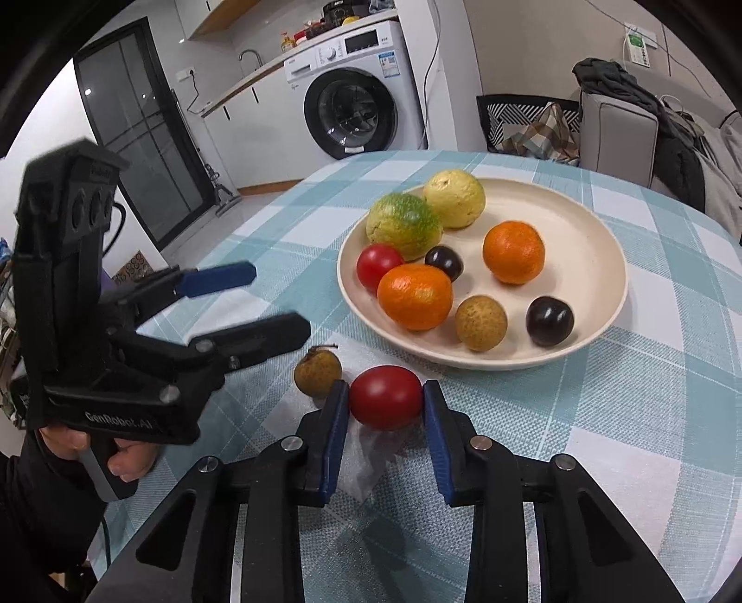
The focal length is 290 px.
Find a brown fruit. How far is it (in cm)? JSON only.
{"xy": [315, 373], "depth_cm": 13.7}
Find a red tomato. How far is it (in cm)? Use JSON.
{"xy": [385, 394], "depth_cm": 10.9}
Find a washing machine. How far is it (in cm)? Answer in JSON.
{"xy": [374, 76], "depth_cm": 78.7}
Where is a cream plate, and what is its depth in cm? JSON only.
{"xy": [583, 273], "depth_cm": 15.7}
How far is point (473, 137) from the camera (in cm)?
107.9
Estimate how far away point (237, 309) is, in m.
0.227
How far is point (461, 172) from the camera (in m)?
0.190
